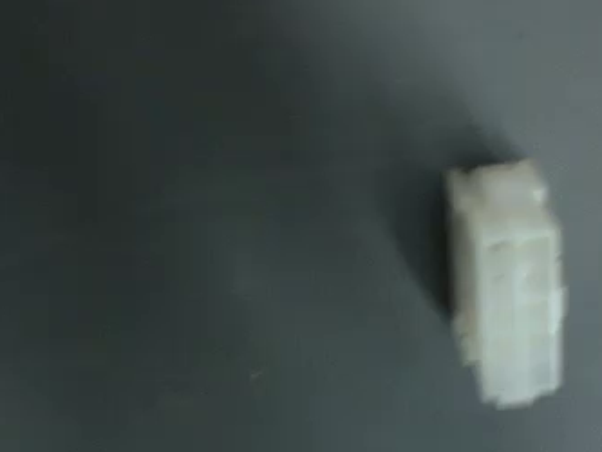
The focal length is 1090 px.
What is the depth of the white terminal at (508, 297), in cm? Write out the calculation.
Physical span ~ 3.2 cm
Endpoints: (501, 164), (515, 406)
Apparent span = sqrt((515 - 501)**2 + (406 - 164)**2) = 242 px
Depth = focal length * physical span / apparent span = 1090 * 3.2 / 242 = 14.4 cm
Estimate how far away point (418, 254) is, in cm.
15.8
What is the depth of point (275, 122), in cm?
14.8
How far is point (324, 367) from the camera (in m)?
0.165
